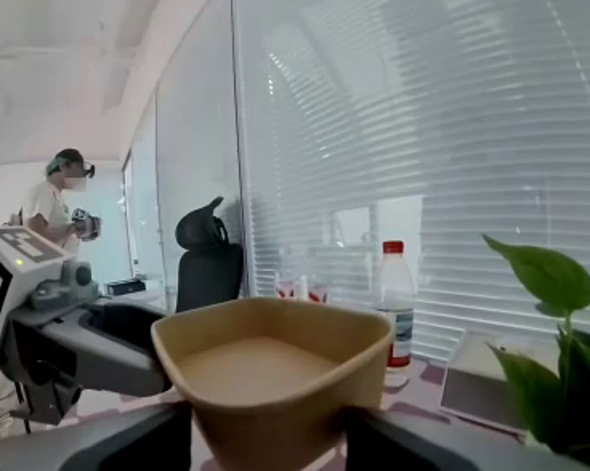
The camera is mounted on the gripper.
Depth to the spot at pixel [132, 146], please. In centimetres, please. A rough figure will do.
233

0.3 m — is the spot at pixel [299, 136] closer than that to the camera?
Nope

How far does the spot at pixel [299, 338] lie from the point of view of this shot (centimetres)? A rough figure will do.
14

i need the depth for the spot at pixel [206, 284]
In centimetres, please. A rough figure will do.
81

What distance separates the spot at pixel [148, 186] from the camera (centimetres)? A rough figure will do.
186

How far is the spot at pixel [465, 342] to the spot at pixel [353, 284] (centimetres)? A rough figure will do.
30

